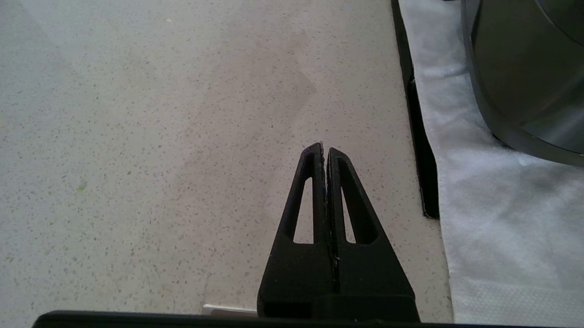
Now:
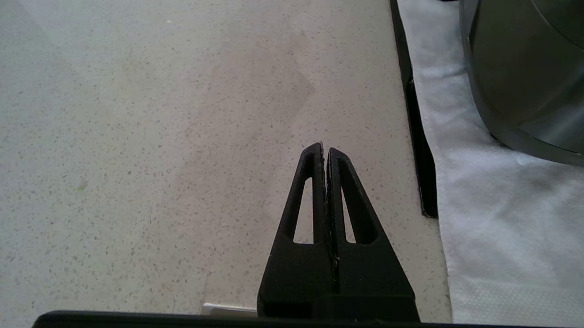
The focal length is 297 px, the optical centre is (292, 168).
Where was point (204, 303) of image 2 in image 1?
[204, 305]
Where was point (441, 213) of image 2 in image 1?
[442, 214]
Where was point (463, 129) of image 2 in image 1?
[464, 129]
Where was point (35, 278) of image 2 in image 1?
[35, 279]
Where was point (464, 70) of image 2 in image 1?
[466, 70]
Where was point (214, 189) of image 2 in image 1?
[214, 189]
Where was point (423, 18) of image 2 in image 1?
[425, 18]
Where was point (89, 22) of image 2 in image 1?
[88, 21]
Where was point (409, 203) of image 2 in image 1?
[410, 204]
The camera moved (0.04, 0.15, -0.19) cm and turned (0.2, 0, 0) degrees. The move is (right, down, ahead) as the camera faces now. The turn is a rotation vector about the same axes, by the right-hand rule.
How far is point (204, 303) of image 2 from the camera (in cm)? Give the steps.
In image 1: (204, 305)
Lens distortion: small
With the camera's turn undone = (204, 305) rotated by (-0.2, 0, 0) degrees = (204, 306)
Disparity in y = 306 - 303 = 3 px, too small to triangulate
Depth by eye ≈ 28.4 cm
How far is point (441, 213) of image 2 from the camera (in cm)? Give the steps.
In image 1: (442, 214)
Lens distortion: small
With the camera's turn undone = (442, 214) rotated by (-0.2, 0, 0) degrees = (442, 215)
Disparity in y = 215 - 213 = 2 px, too small to triangulate
Depth by eye ≈ 31.2 cm
